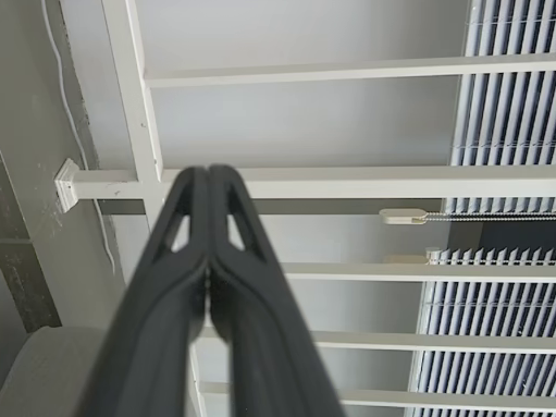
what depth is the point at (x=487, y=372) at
approximately 129.0cm
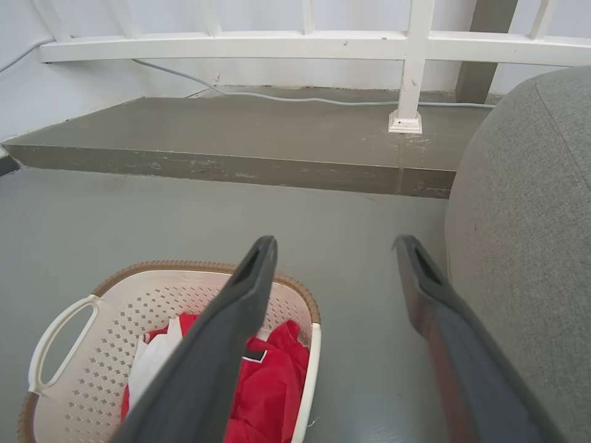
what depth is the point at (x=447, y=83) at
approximately 77.7cm
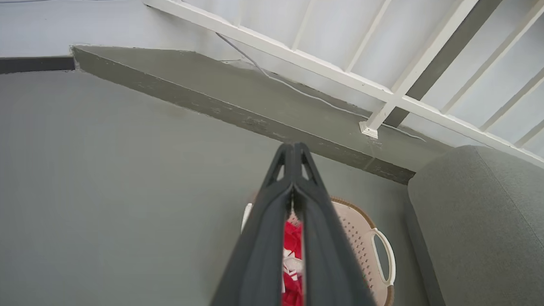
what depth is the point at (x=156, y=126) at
approximately 68.4cm
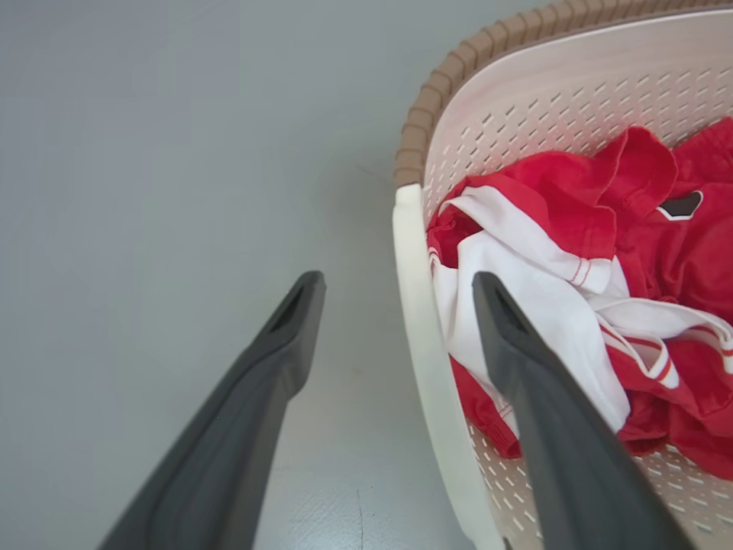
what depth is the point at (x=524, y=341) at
approximately 7.8cm
